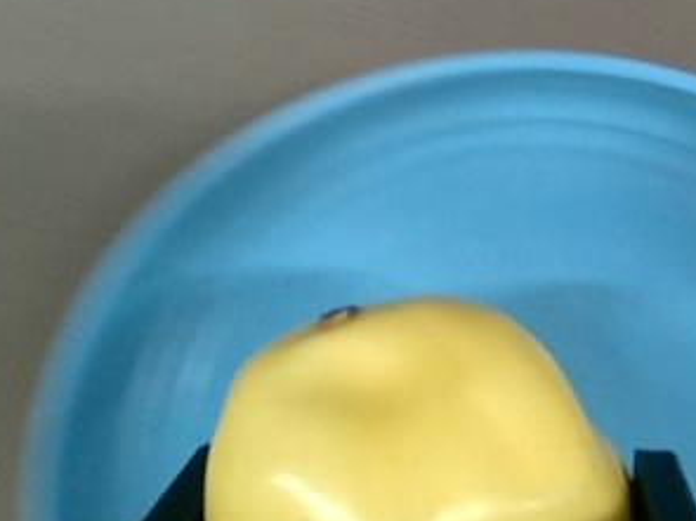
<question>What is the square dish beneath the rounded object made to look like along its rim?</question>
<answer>The dish isn't square; its rim is curved and smooth.</answer>
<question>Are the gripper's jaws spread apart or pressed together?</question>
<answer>Spread apart</answer>
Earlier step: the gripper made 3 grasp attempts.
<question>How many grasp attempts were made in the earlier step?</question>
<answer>3 attempts</answer>
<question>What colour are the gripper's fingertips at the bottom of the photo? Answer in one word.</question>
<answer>Black</answer>
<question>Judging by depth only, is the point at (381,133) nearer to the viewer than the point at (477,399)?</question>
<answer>no</answer>
